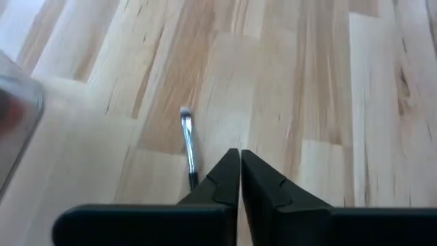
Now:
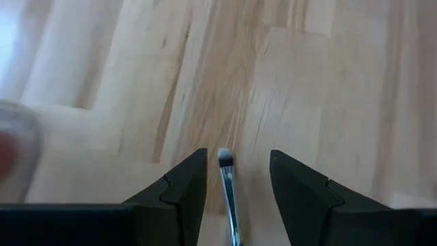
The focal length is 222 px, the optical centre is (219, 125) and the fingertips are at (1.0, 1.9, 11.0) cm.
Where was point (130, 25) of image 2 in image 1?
[119, 25]
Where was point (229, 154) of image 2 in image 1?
[188, 111]
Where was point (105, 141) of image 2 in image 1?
[96, 104]
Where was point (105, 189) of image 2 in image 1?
[94, 139]
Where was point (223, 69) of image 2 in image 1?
[186, 57]
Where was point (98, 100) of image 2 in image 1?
[92, 74]
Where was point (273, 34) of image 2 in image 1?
[221, 36]
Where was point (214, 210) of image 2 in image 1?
[178, 151]
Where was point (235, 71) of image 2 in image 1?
[194, 59]
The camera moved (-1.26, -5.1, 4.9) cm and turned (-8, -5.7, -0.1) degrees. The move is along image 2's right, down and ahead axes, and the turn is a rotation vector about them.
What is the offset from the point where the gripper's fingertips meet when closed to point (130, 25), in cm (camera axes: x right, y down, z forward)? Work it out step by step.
Match in image 1: (119, 25)
Lens distortion: small
Without the rotation = (119, 25) rotated by (8, 5.7, 0.1) degrees = (138, -10)
Parallax in y = -10 - 25 = -35 px
Pixels from centre = -10 - 125 = -135 px
Depth = (focal length * move down - pixels from centre * move ahead) / parallax = (222 * (-5.1) - (-135) * 4.9) / (-35) = (-1132.2 - (-661.5)) / (-35) = -470.7 / (-35) = 13.4 cm
Right of the camera = (x - centre x) * depth / focal length = (130 - 219) * 13.4 / 222 = -5.4 cm
Down from the camera = (y - centre y) * depth / focal length = (25 - 125) * 13.4 / 222 = -6.0 cm
Offset = (right, down, depth) - fingertips = (-5.4, -6.0, 13.4) - (1.0, 1.9, 11.0) = (-6.4, -7.9, 2.4) cm
If I closed now, would that point be between the fingertips? no
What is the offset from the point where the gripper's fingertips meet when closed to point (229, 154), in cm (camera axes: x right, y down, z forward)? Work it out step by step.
Match in image 1: (188, 111)
Lens distortion: small
Without the rotation = (188, 111) rotated by (8, 5.7, 0.1) degrees = (210, 80)
Parallax in y = 80 - 154 = -74 px
Pixels from centre = 80 - 125 = -45 px
Depth = (focal length * move down - pixels from centre * move ahead) / parallax = (222 * (-5.1) - (-45) * 4.9) / (-74) = (-1132.2 - (-220.5)) / (-74) = -911.7 / (-74) = 12.3 cm
Right of the camera = (x - centre x) * depth / focal length = (229 - 219) * 12.3 / 222 = 0.6 cm
Down from the camera = (y - centre y) * depth / focal length = (154 - 125) * 12.3 / 222 = 1.6 cm
Offset = (right, down, depth) - fingertips = (0.6, 1.6, 12.3) - (1.0, 1.9, 11.0) = (-0.4, -0.3, 1.3) cm
If I closed now, would that point be between the fingertips? maybe
